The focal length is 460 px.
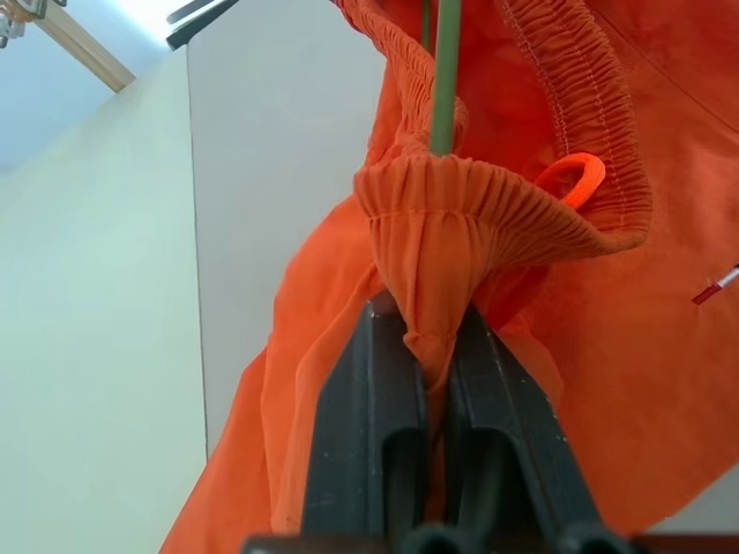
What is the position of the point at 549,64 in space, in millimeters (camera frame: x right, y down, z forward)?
(42, -52, 109)

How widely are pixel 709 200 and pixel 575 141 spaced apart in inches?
4.81

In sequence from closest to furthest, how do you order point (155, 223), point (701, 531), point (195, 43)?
point (701, 531)
point (155, 223)
point (195, 43)

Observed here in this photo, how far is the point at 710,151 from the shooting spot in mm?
190

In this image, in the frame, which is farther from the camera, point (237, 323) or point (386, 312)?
point (237, 323)

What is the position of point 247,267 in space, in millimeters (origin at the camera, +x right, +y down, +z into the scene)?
(-98, -9, 353)

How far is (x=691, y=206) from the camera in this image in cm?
19.0

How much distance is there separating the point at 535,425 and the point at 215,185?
16.35 inches

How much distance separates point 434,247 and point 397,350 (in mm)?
16

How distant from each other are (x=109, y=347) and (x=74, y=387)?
0.046 meters

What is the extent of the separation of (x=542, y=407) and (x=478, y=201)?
0.099ft

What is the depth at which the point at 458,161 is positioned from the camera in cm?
6.3

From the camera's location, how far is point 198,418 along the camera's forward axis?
0.308 metres

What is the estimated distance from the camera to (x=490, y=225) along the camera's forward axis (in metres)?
0.067

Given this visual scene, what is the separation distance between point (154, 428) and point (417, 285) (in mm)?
325

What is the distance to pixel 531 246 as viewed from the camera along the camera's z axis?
0.074 m

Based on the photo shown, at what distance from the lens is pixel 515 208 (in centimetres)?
6.6

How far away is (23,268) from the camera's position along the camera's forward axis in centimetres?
54.2

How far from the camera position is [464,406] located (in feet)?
0.198

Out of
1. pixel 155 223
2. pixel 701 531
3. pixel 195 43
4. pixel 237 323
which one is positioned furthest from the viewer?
pixel 195 43

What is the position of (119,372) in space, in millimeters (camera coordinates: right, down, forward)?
(-209, 78, 371)

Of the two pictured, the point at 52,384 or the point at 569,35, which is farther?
the point at 52,384

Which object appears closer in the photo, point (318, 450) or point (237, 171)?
point (318, 450)
